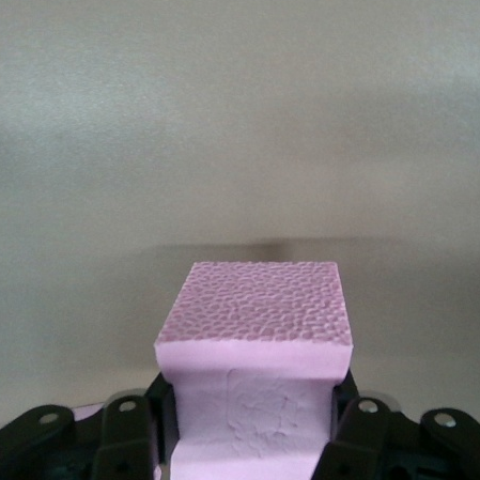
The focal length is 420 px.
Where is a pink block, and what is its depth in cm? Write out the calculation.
Location: (253, 345)
Edges: (163, 372), (347, 370)
Apparent size = √((347 - 163)² + (372 - 370)²) = 184 px
Real size ≈ 5.7 cm
Depth = focal length · real size / apparent size = 420 · 5.7 / 184 = 13.0 cm
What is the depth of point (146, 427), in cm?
10.7
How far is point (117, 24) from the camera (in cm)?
19.6
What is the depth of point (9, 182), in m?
0.217
